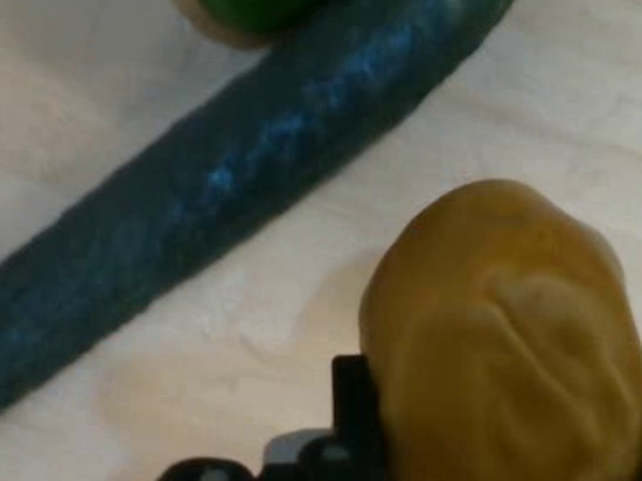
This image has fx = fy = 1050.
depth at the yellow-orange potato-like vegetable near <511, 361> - 149 mm
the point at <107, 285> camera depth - 282 mm
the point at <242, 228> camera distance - 291 mm
